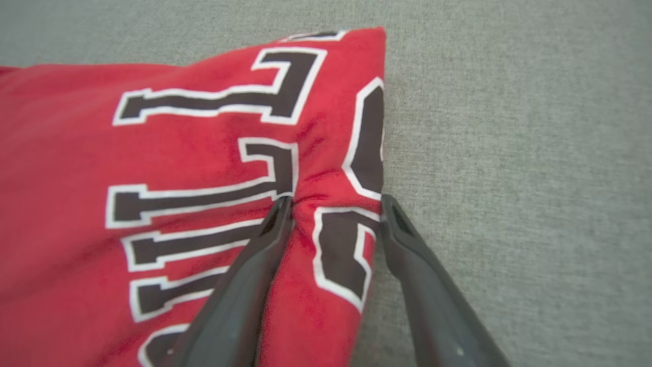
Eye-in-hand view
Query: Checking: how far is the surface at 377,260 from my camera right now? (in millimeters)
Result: About 92 mm.
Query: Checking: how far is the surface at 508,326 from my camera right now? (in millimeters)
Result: About 80 mm.
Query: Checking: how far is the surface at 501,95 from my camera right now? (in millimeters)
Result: About 111 mm.
